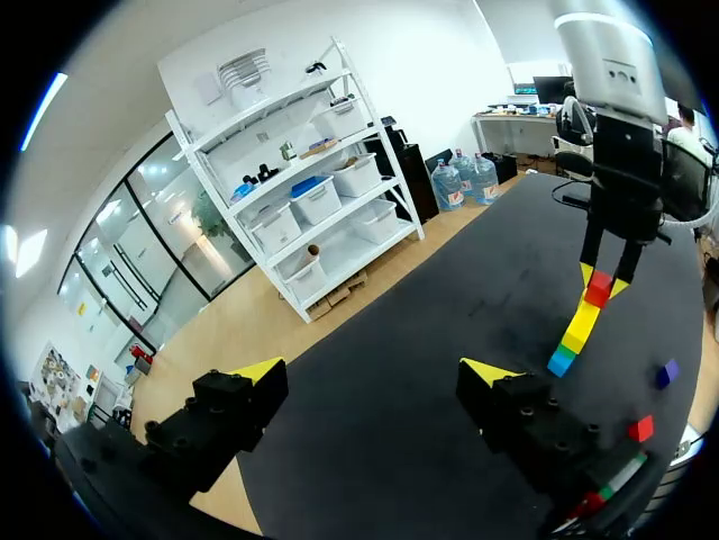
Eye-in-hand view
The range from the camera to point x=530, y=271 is 383 millimetres.
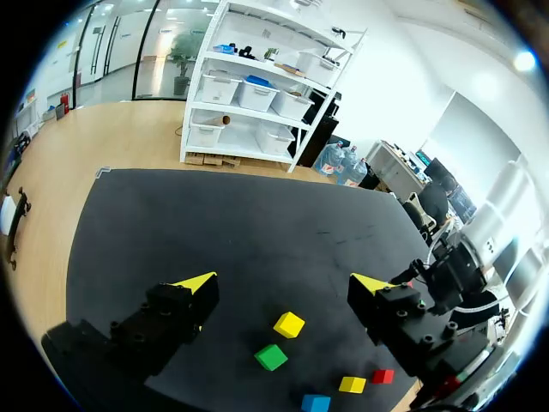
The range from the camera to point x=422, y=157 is 2396 millimetres.
